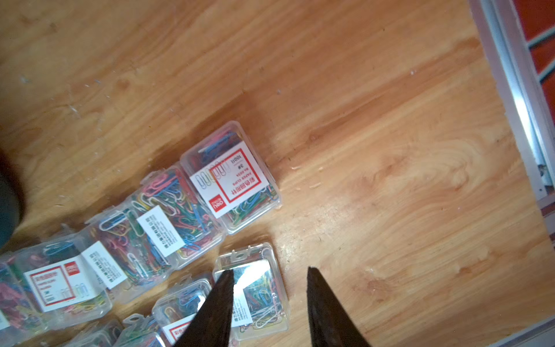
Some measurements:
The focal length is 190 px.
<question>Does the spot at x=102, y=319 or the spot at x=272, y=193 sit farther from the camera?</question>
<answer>the spot at x=102, y=319</answer>
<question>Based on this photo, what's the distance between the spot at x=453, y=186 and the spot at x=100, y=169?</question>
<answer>308 mm</answer>
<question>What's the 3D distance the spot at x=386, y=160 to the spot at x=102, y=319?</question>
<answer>301 mm</answer>
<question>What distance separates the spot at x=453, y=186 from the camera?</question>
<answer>170 mm</answer>
